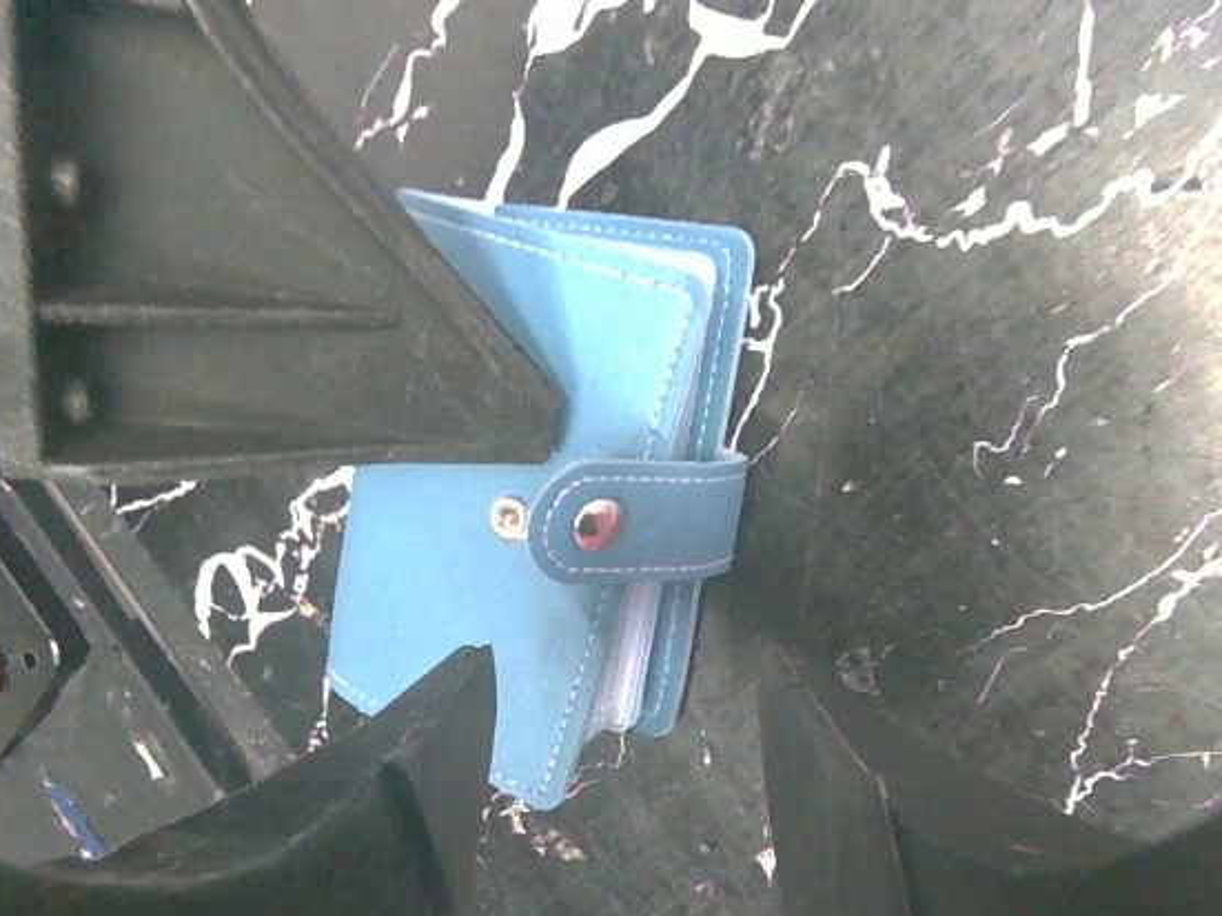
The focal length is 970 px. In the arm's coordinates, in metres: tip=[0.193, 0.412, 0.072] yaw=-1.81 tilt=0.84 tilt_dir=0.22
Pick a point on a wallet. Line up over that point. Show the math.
Wallet: at (469, 582)
Going straight down, the gripper lands at: (713, 593)
Offset right in the picture ≈ -0.037 m
Offset up in the picture ≈ 0.005 m
Picture right, in the arm's axes = (cos(yaw), sin(yaw)) = (cos(-1.81), sin(-1.81)) = (-0.237, -0.972)
Picture up, in the arm's axes = (-sin(yaw), cos(yaw)) = (0.972, -0.237)
Move = offset right × picture right + offset up × picture up = -0.037 × (-0.237, -0.972) + 0.005 × (0.972, -0.237) = (0.014, 0.035) m
Target = tip + move = (0.193, 0.412) + (0.014, 0.035) = (0.207, 0.447) m
Length of the move = √(0.014² + 0.035²) = 0.038 m
Lined up already (within 0.02 m)? 0.038 ≥ 0.02, so no
